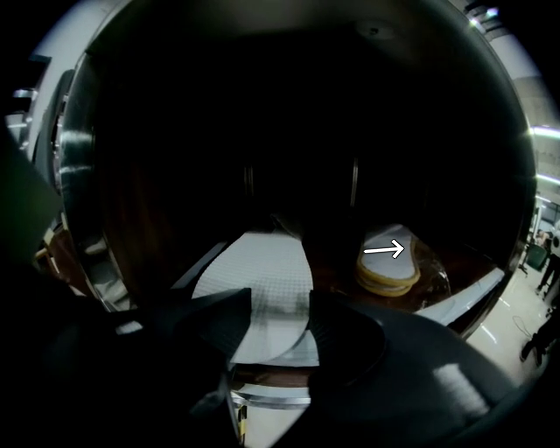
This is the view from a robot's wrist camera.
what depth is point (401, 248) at Roughly 14.4 centimetres from the viewpoint.
